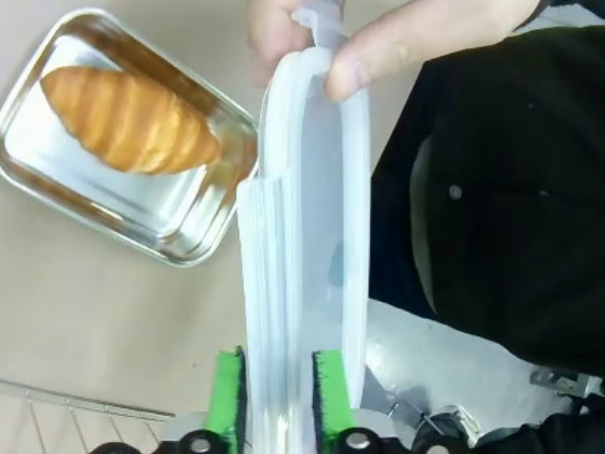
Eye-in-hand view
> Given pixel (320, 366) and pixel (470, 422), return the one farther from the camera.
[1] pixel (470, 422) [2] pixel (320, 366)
1
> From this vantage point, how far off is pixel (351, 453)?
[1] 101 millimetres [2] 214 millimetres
1
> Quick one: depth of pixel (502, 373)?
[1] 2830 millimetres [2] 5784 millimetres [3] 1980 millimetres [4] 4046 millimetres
1
